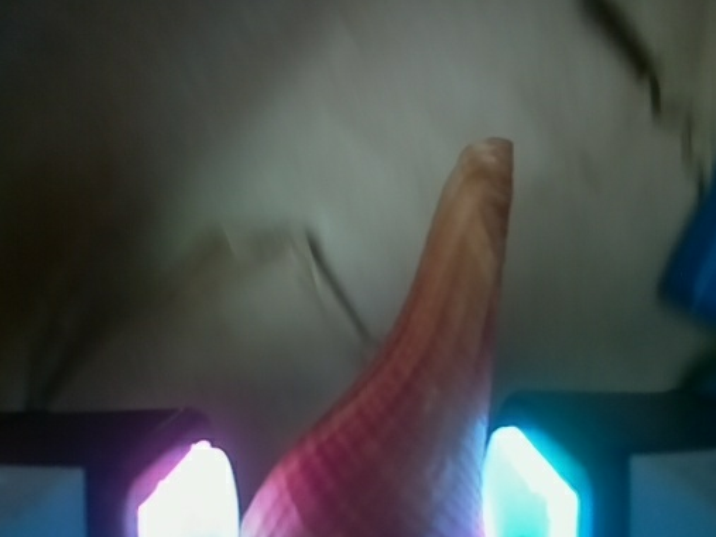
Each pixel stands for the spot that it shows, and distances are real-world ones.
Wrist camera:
1. how far away is the spot at column 658, row 204 from the spot at column 31, row 286
185 mm
2. distance camera the spot at column 658, row 204
129 mm
3. How far off is the spot at column 93, row 214 from whoever took this picture?
131 mm
4. Estimate the camera's range to the spot at column 78, row 239.
132 mm
5. How far does the camera sit from the spot at column 31, row 286?
134 mm
6. Does the spot at column 201, row 205 fall at a range of less than 200 mm from the camera? Return a boolean.
true
